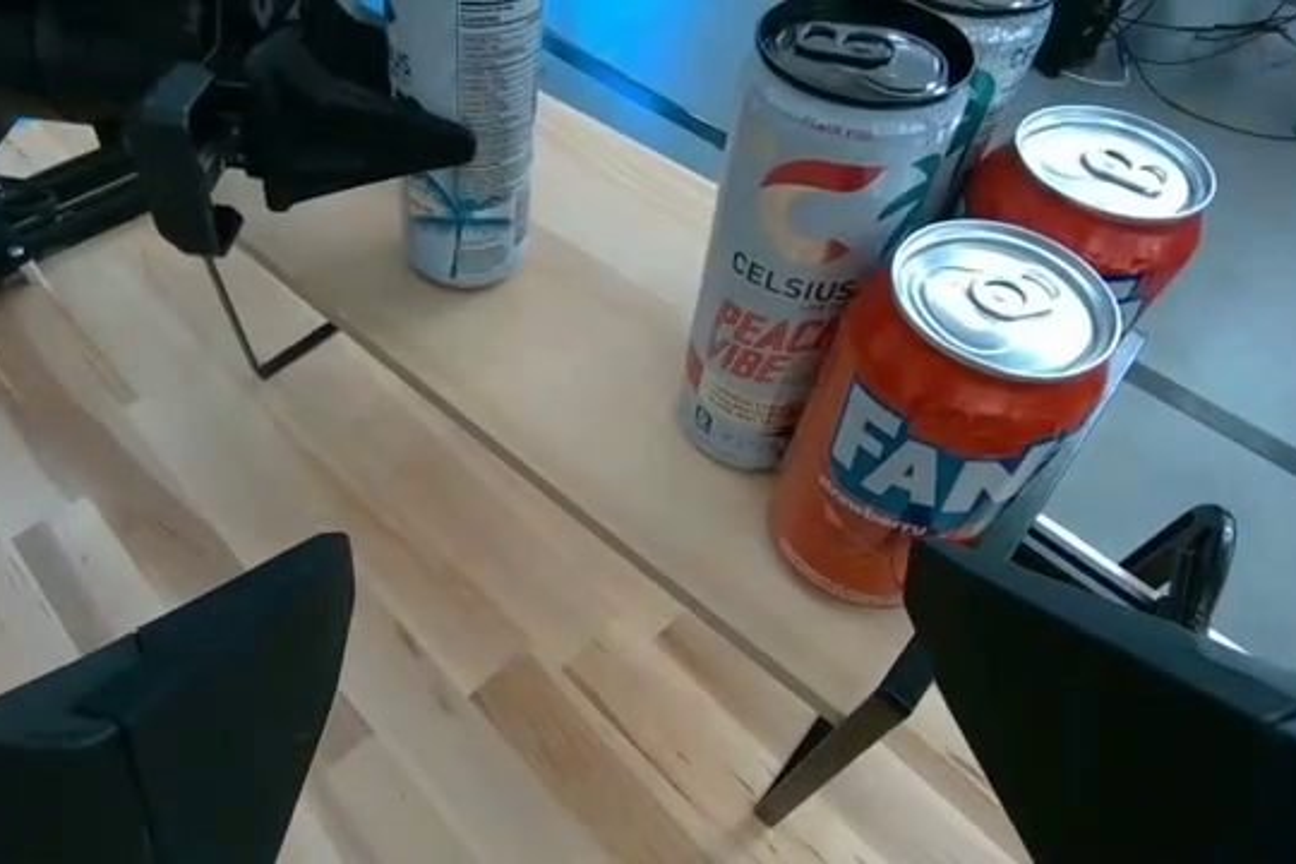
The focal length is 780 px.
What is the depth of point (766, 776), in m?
0.375
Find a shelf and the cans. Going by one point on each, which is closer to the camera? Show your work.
Shelf: pixel (586, 519), depth ~ 29.3 cm
Cans: pixel (942, 411), depth ~ 18.4 cm
Comparison: 18.4 < 29.3
Closer to the camera: cans
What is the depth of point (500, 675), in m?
0.401
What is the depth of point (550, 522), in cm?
45.6
